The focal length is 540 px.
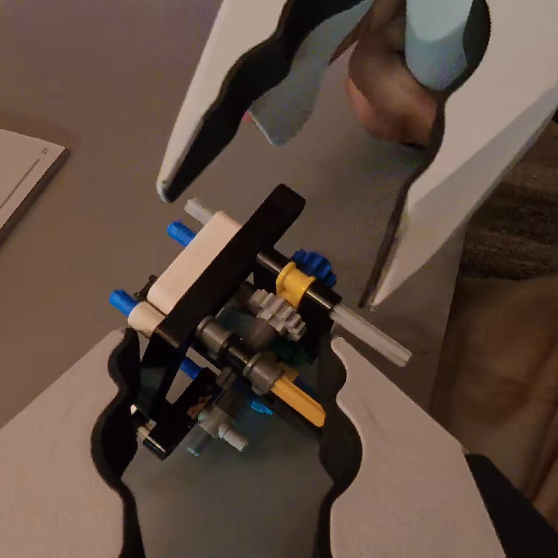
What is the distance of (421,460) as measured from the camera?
0.290 feet

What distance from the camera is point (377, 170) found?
0.272 m

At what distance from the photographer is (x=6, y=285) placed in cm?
21.8

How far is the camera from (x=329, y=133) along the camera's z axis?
289 millimetres

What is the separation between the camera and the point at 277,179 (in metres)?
0.267

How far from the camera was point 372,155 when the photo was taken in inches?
11.00

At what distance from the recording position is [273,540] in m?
0.157

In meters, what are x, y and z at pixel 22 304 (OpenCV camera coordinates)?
(-0.105, 0.012, 0.213)

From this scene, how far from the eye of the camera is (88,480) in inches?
3.11

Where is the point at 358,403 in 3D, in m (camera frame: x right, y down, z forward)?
(0.015, 0.025, 0.103)

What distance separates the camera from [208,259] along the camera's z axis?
0.139 meters

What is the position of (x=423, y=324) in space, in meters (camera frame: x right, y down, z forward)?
(0.055, 0.020, 0.214)
